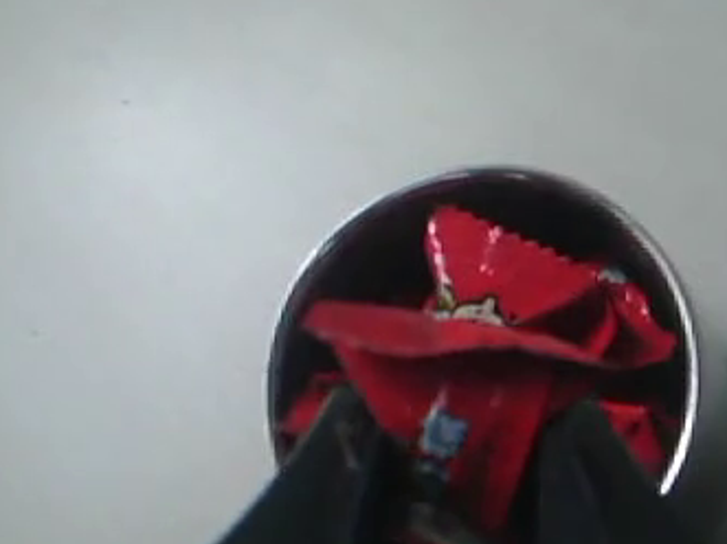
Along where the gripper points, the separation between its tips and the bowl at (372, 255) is 6.0 cm.
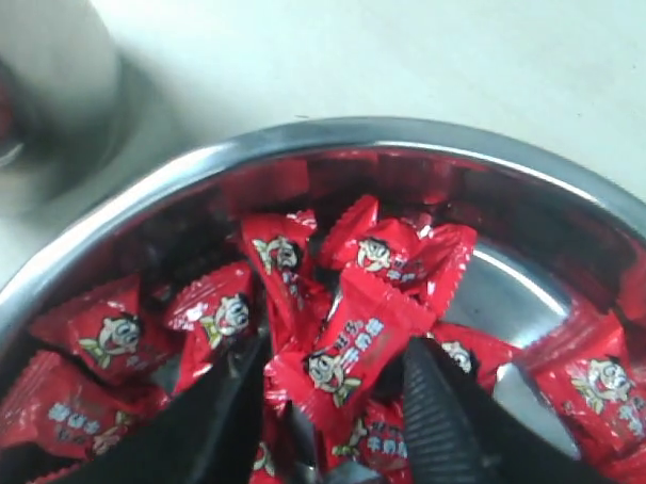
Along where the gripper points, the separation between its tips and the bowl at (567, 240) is 3.3 cm.
